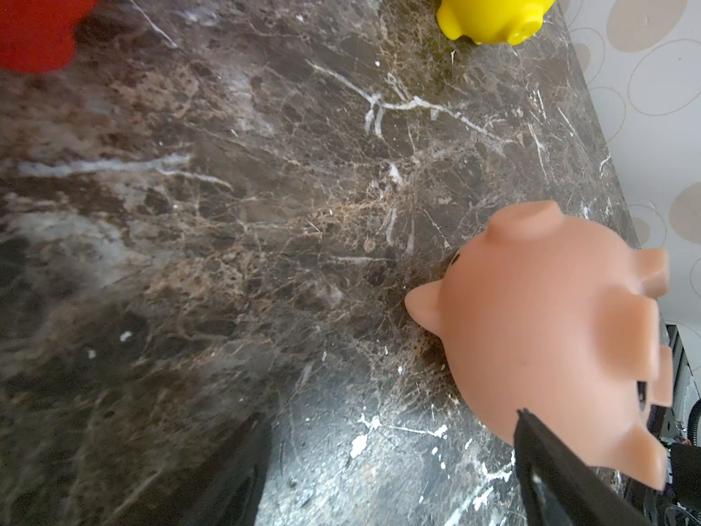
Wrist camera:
<question>With y measured downward from the top of the image, whose center has the higher y number, the peach-pink piggy bank seen at (540,309) or the yellow piggy bank seen at (490,20)?</question>
<answer>the peach-pink piggy bank</answer>
<question>Suppose the image is mirrored top-to-bottom; is the yellow piggy bank seen at (490,20) then positioned lower in it than the peach-pink piggy bank seen at (540,309)?</question>
<answer>yes</answer>
<question>If this photo were cropped to just its right half, would most of the peach-pink piggy bank seen at (540,309) survive the crop?</question>
<answer>yes</answer>
<question>Suppose a robot drags the peach-pink piggy bank seen at (540,309) a little to the left. Relative to the image, is that toward the centre or away from the centre?</question>
<answer>toward the centre</answer>
